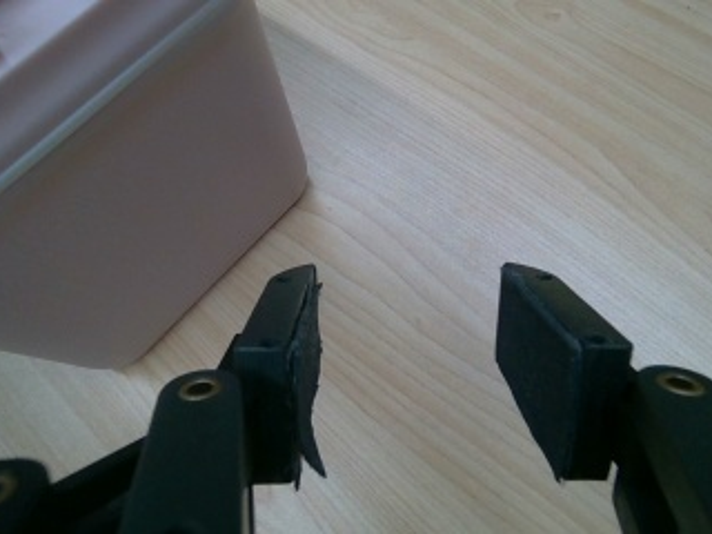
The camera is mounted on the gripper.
Find the depth of pixel column 107, row 437. A rough figure will do.
Answer: 23 centimeters
Estimate the distance from the camera to pixel column 566, row 239. A rough figure will do.
Answer: 24 centimeters
Say which is nearer to the lens: pixel column 261, row 43 or pixel column 472, row 452.
Answer: Pixel column 261, row 43
How much distance separates the camera from pixel column 530, row 512? A rough figure will do.
Answer: 20 centimeters
